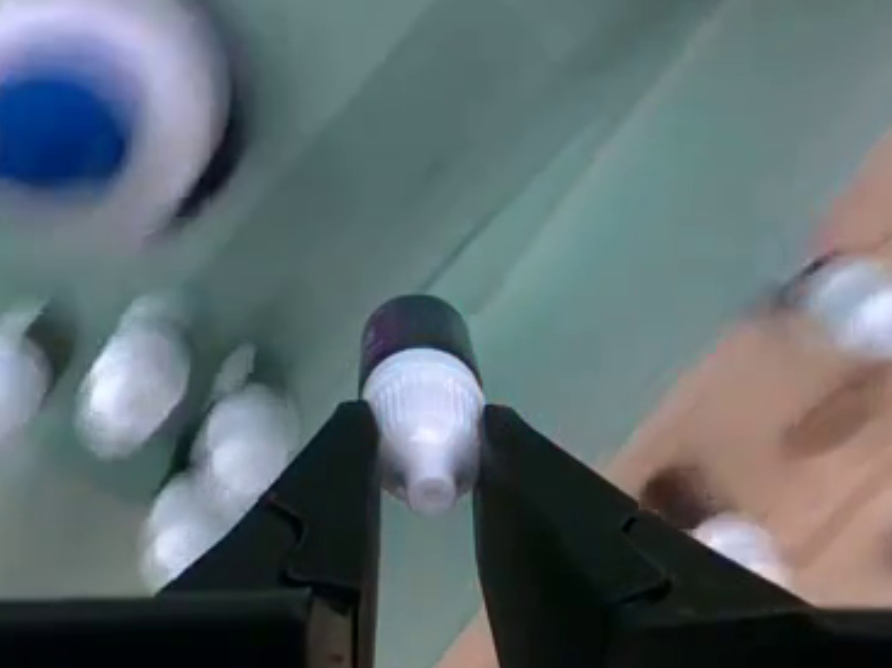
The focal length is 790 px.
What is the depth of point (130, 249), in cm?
18.0
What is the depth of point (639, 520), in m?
0.07
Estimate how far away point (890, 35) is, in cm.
18.4
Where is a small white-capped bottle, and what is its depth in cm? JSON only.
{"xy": [140, 369], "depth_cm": 16.4}
